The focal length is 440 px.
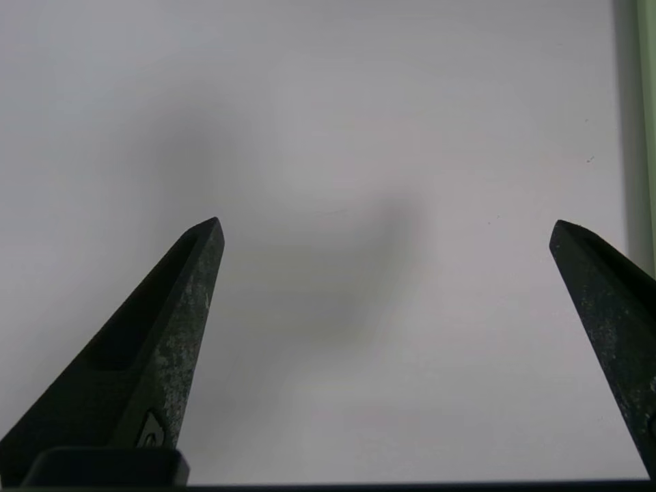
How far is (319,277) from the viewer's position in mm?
225

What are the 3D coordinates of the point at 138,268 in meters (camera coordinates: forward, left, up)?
(0.244, 0.102, -0.012)

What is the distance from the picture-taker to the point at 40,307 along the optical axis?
251mm

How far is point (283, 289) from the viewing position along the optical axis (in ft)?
0.746

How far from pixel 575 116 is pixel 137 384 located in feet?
0.740

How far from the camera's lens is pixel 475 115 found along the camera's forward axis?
22.2 cm

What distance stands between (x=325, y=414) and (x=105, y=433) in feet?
0.536

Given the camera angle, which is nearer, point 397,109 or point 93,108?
point 397,109

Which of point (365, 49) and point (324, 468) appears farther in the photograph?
point (365, 49)

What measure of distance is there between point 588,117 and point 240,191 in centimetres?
18.2

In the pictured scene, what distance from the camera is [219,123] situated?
0.247 metres

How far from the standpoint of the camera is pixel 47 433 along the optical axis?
0.065 metres

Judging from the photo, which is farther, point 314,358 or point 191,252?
point 314,358

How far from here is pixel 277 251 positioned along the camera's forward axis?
0.231 meters

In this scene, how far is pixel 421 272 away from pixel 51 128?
0.749ft

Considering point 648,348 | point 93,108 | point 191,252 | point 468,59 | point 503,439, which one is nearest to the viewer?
point 648,348

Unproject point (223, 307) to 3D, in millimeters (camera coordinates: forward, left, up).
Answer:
(232, 54, -32)

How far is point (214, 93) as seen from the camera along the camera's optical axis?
25.0 centimetres

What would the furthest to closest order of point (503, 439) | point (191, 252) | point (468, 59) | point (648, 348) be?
point (468, 59) > point (503, 439) > point (191, 252) > point (648, 348)

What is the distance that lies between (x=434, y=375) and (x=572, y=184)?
11.5cm

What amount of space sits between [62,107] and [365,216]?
7.54 inches

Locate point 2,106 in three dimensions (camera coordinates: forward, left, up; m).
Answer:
(0.274, 0.194, 0.083)

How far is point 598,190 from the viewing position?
20.6 centimetres
